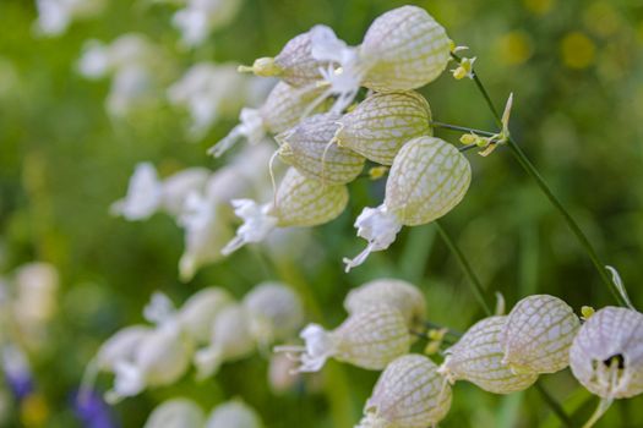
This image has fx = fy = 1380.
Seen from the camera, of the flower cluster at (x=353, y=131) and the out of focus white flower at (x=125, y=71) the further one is the out of focus white flower.
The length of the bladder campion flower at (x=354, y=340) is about 2.1 cm.
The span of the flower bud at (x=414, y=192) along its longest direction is 2.3 cm.
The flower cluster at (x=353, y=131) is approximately 3.7 cm in width.
